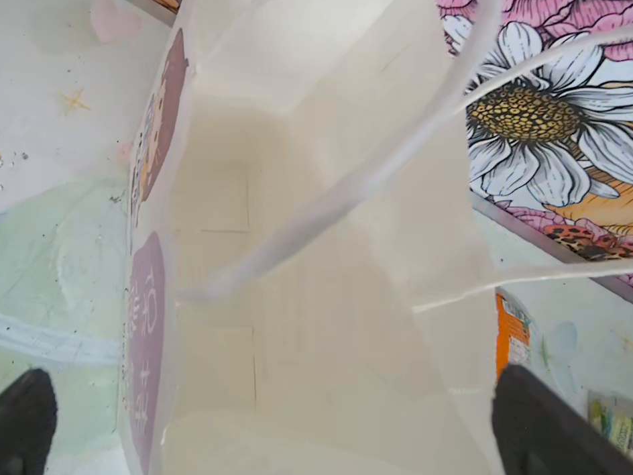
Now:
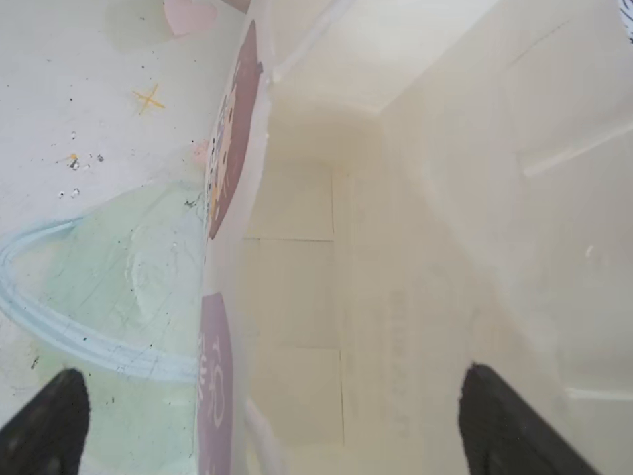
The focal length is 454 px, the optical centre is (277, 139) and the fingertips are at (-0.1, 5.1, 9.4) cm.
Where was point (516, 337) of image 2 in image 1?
[383, 280]
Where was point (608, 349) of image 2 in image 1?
[436, 273]
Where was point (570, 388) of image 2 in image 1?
[415, 306]
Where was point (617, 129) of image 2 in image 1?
[441, 119]
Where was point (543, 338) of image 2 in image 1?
[399, 276]
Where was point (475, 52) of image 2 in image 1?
[355, 65]
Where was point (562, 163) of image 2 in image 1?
[410, 146]
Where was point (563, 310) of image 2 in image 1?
[411, 251]
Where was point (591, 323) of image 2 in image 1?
[427, 257]
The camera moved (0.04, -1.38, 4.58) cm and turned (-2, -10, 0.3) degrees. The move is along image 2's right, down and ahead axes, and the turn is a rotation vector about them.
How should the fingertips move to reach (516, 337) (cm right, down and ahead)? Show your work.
In image 1: (383, 280)
Lens distortion: small
With the camera's turn undone = (383, 280) rotated by (2, 10, -0.3) degrees = (470, 270)
Disparity in y = 270 - 337 = -67 px
Pixels from centre = 270 - 139 = 131 px
Depth = (focal length * move down - pixels from centre * move ahead) / disparity = (454 * (-1.38) - 131 * 4.58) / (-67) = (-626.52 - 599.98) / (-67) = -1226.5 / (-67) = 18.3 cm
Right of the camera: about 9.6 cm
Down from the camera: about 7.5 cm
From the fingertips = (right, down, depth) - fingertips = (9.6, 7.5, 18.3) - (-0.1, 5.1, 9.4) = (9.7, 2.4, 8.9) cm
Between the fingers? no
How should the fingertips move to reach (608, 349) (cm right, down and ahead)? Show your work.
In image 1: (436, 273)
Lens distortion: small
With the camera's turn undone = (436, 273) rotated by (2, 10, -0.3) degrees = (530, 265)
Disparity in y = 265 - 349 = -84 px
Pixels from centre = 265 - 139 = 126 px
Depth = (focal length * move down - pixels from centre * move ahead) / disparity = (454 * (-1.38) - 126 * 4.58) / (-84) = (-626.52 - 577.08) / (-84) = -1203.6 / (-84) = 14.3 cm
Right of the camera: about 10.5 cm
Down from the camera: about 6.2 cm
From the fingertips = (right, down, depth) - fingertips = (10.5, 6.2, 14.3) - (-0.1, 5.1, 9.4) = (10.6, 1.1, 4.9) cm
Between the fingers? no
